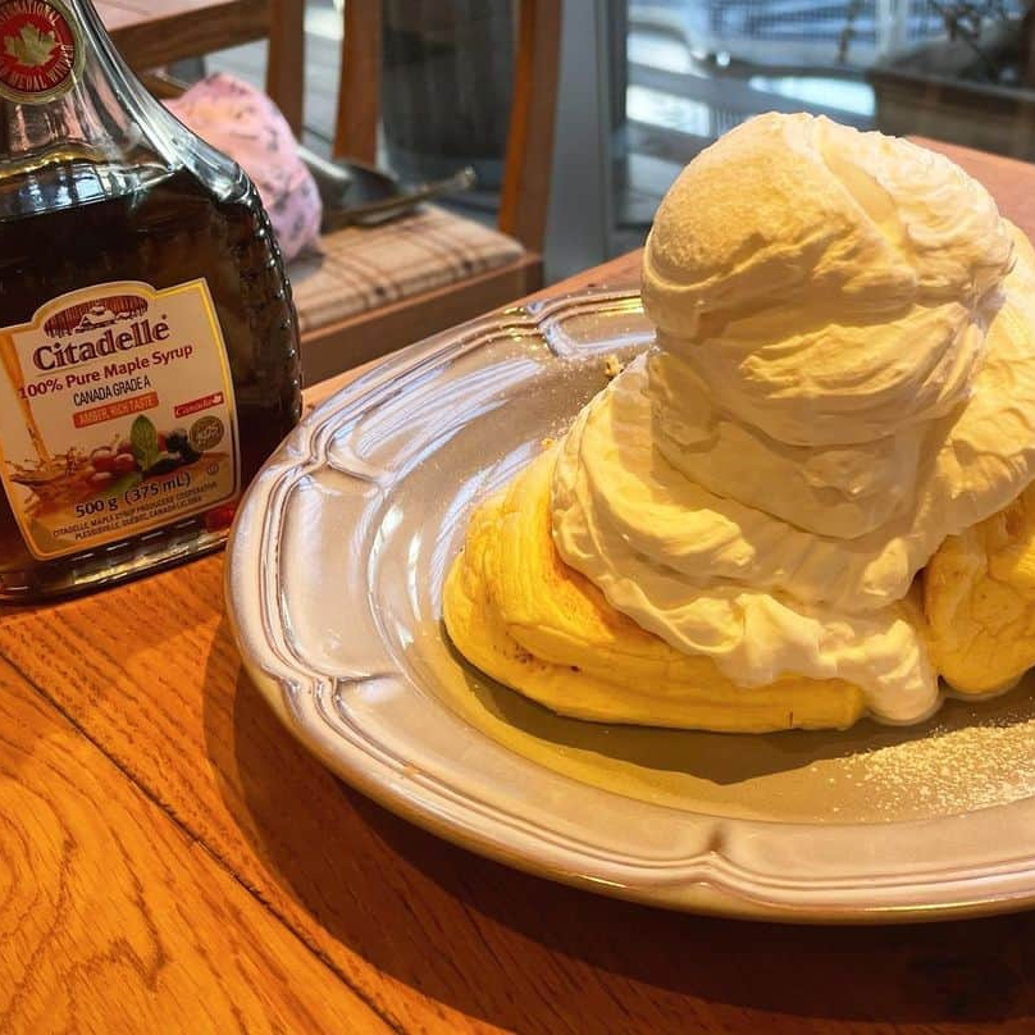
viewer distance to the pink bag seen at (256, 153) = 176.6 centimetres.
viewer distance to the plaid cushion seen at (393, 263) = 192.8 centimetres.
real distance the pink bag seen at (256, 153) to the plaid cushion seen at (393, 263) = 20.9 centimetres.
